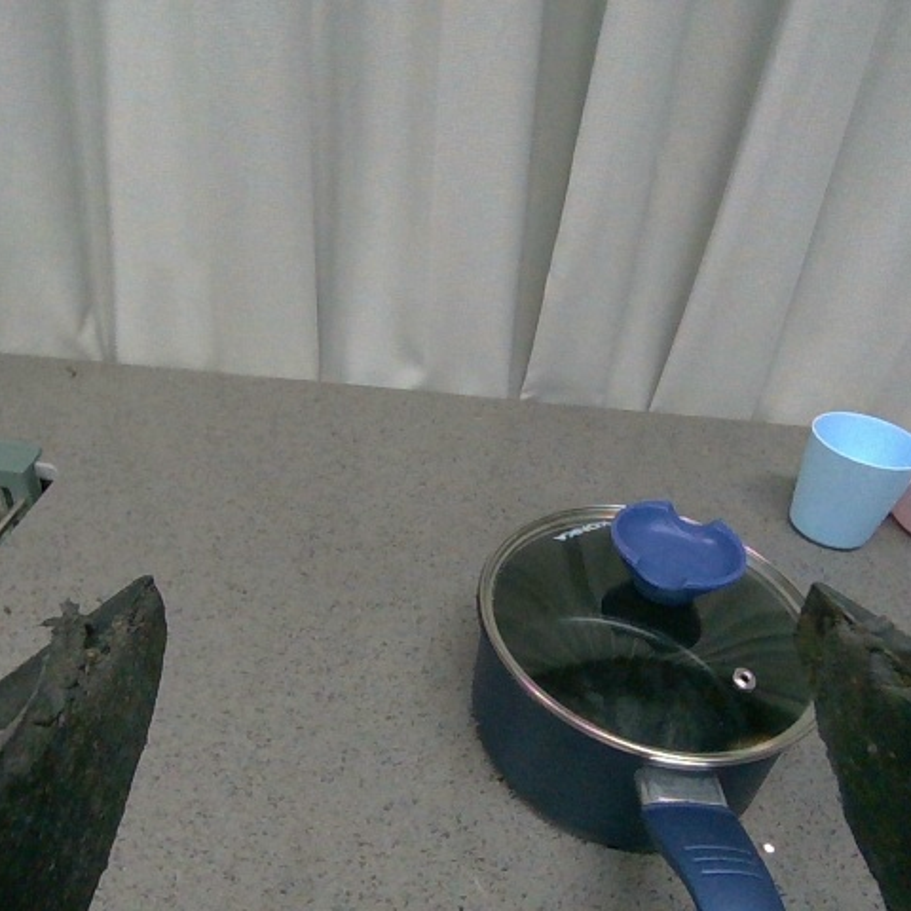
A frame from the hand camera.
side shift to align with the pot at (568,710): Right 6.0 centimetres.
tool-frame up/down offset to the pot: Down 18.5 centimetres.
fingertip plane to the pot: 14.9 centimetres.
